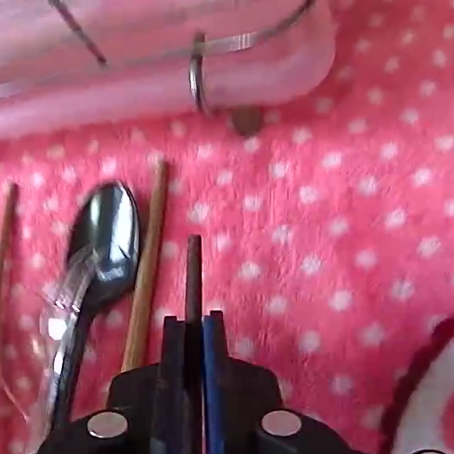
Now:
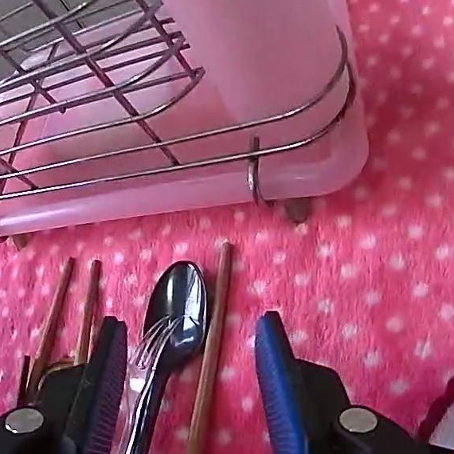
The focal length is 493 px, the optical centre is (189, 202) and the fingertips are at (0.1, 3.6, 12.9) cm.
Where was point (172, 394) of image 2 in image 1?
[98, 341]
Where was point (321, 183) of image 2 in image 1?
[277, 89]
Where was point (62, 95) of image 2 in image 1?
out of view
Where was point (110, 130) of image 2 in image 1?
[32, 29]
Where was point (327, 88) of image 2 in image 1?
out of view
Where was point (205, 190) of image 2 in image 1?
[139, 97]
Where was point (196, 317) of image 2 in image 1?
[126, 248]
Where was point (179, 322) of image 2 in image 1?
[106, 254]
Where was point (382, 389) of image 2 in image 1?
[353, 337]
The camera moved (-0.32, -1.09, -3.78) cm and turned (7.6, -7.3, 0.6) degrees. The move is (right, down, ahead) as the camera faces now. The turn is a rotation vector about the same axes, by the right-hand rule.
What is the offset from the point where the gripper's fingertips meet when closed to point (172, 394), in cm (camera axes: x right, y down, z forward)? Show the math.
In image 1: (98, 341)
Lens distortion: too large to triangulate
Depth ≈ 21.9 cm
Right of the camera ≈ -0.8 cm
Down from the camera ≈ 9.0 cm
From the fingertips = (right, down, depth) - fingertips = (-0.8, 9.0, 21.9) - (0.1, 3.6, 12.9) = (-0.9, 5.4, 9.0) cm
Between the fingers? no
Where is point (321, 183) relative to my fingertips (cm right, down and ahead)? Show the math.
In image 1: (277, 89)
Lens distortion: too large to triangulate
Depth ≈ 20.9 cm
Right of the camera = (x - centre x) * depth / focal length = (321 - 189) * 20.9 / 493 = 5.6 cm
Down from the camera = (y - centre y) * depth / focal length = (183 - 202) * 20.9 / 493 = -0.8 cm
From the fingertips = (right, down, depth) - fingertips = (5.6, -0.8, 20.9) - (0.1, 3.6, 12.9) = (5.5, -4.4, 8.0) cm
Between the fingers? no
